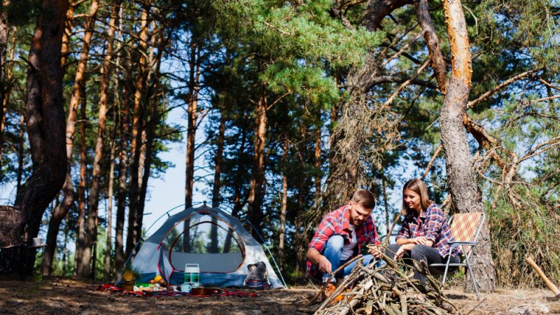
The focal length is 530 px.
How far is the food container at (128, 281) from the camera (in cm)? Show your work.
Endpoints: (128, 269), (128, 291)
True size ≈ 25.7 cm
Size in pixels = 291 - 269 = 22 px
Distance from the camera = focal length × true size / size in pixels = 530 × 25.7 / 22 = 619.1 cm
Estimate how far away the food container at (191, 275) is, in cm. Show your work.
Endpoints: (192, 263), (192, 285)
True size ≈ 30.1 cm
Size in pixels = 285 - 263 = 22 px
Distance from the camera = focal length × true size / size in pixels = 530 × 30.1 / 22 = 725.1 cm
